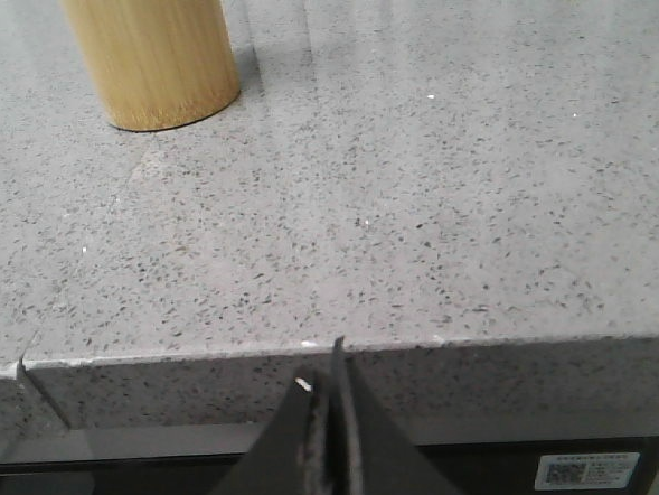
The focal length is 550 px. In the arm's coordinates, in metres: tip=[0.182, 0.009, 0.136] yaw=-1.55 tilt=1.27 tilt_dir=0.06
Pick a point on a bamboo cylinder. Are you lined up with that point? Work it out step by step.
Bamboo cylinder: pixel (157, 55)
Where the gripper would land if lowered vertically: (348, 481)
Gap right in the picture ≈ -0.081 m
Gap up in the picture ≈ 0.210 m
Picture right, in the arm's axes = (cos(yaw), sin(yaw)) = (cos(-1.55), sin(-1.55)) = (0.021, -1.000)
Picture up, in the arm's axes = (-sin(yaw), cos(yaw)) = (1.000, 0.021)
Move = gap right × picture right + gap up × picture up = -0.081 × (0.021, -1.000) + 0.210 × (1.000, 0.021) = (0.208, 0.085) m
New position = tip + move = (0.182, 0.009) + (0.208, 0.085) = (0.390, 0.094) m
Distance to move = √(0.208² + 0.085²) = 0.225 m
Lined up (within 0.02 m)? 0.225 ≥ 0.02, so no
